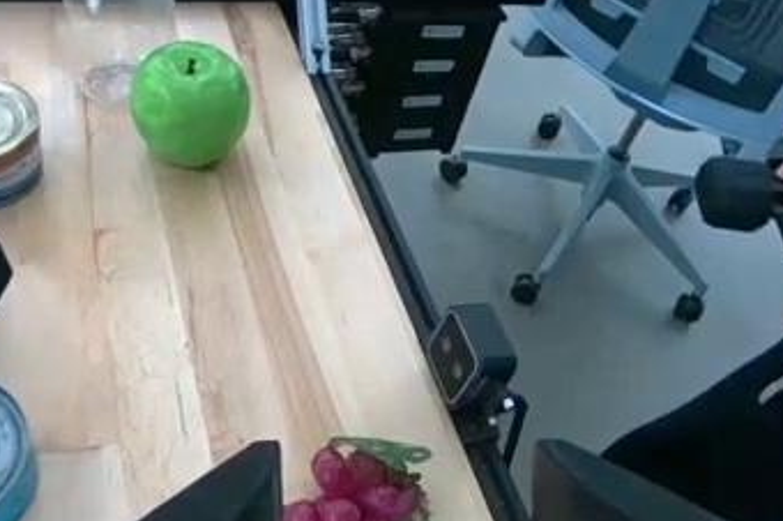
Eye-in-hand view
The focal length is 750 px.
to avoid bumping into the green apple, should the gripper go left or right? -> right
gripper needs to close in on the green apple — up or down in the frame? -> up
